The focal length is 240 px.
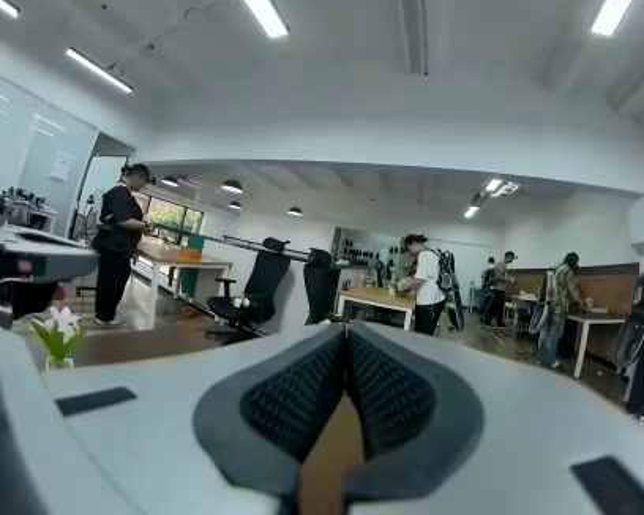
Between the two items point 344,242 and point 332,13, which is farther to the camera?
point 344,242

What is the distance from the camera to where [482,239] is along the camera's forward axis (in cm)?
444.4

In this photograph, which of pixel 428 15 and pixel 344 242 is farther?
pixel 344 242

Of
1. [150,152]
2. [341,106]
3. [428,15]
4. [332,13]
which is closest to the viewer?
[428,15]

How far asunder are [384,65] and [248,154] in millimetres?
2157

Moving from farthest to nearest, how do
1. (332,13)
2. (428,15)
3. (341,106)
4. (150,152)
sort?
(150,152), (341,106), (332,13), (428,15)

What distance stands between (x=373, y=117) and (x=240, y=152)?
189.0 centimetres

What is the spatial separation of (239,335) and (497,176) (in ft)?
10.319

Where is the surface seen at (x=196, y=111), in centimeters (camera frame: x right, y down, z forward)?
(-235.8, -250.4, 356.2)

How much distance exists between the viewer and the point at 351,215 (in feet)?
18.170

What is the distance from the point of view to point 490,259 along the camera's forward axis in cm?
438.7

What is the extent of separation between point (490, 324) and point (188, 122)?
742.2 cm

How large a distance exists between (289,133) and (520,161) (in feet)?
8.853

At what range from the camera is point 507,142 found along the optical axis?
5.834 feet

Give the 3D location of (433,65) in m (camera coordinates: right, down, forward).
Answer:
(1.230, -2.112, 1.921)

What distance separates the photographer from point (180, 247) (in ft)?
9.617

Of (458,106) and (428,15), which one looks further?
(458,106)

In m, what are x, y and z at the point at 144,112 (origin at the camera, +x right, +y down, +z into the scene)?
(-3.762, -2.714, 3.747)

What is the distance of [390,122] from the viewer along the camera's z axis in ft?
7.420

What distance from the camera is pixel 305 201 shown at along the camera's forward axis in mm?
5971

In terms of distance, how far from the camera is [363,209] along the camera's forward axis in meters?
5.427

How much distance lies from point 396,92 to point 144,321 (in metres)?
3.857

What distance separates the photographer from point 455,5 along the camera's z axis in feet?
3.879
